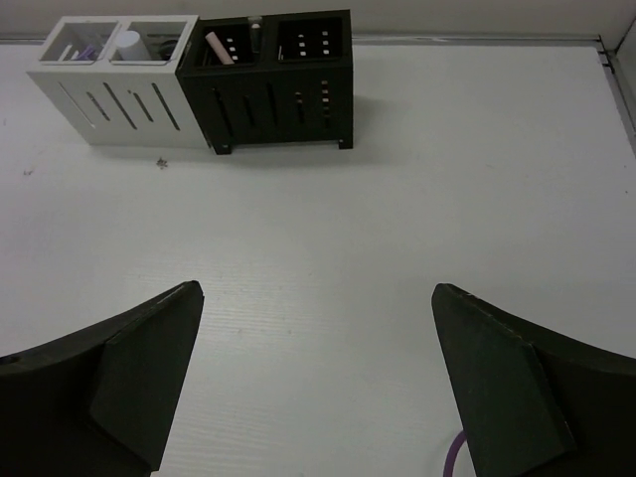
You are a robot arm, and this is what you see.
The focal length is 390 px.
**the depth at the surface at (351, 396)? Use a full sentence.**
From the look of it, the surface at (351, 396) is 37.4 centimetres from the camera.

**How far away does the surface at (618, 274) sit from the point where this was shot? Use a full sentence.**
Along the camera's viewing axis, the surface at (618, 274) is 41.0 centimetres out.

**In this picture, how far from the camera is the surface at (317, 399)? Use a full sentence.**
The photo places the surface at (317, 399) at a depth of 37.5 centimetres.

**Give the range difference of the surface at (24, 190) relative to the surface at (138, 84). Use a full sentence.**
From the camera, the surface at (24, 190) is more distant than the surface at (138, 84) by 8.1 centimetres.

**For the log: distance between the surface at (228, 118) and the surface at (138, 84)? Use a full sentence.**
The distance of the surface at (228, 118) from the surface at (138, 84) is about 10.8 centimetres.

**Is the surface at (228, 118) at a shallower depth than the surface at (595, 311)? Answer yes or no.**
no

